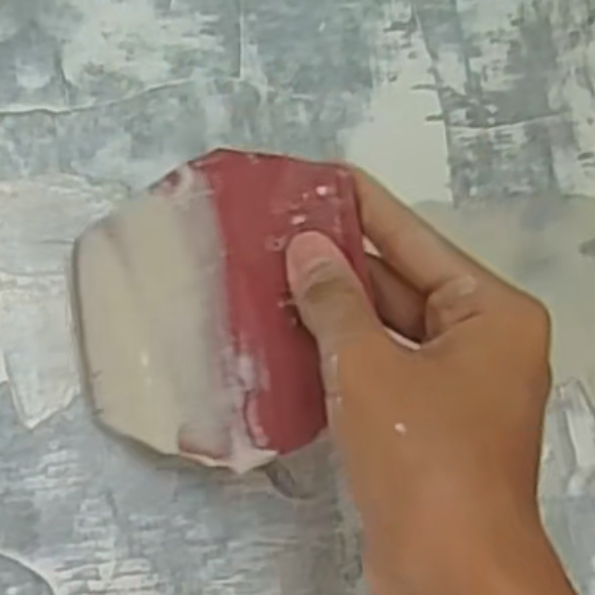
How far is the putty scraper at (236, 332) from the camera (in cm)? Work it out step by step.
Edge pixels: (219, 149), (221, 467)
True size ≈ 10.3 cm
Apparent size = √((221 - 219)² + (467 - 149)²) = 318 px
Focal length ≈ 950 px
Depth = focal length × true size / apparent size = 950 × 10.3 / 318 = 30.8 cm
